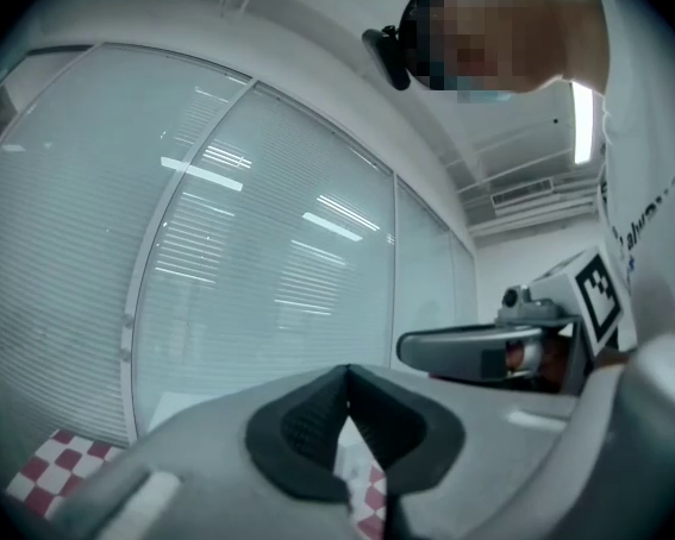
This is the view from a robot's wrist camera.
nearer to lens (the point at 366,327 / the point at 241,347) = point at 241,347
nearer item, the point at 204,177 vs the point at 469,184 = point at 204,177
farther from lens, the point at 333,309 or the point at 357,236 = point at 357,236
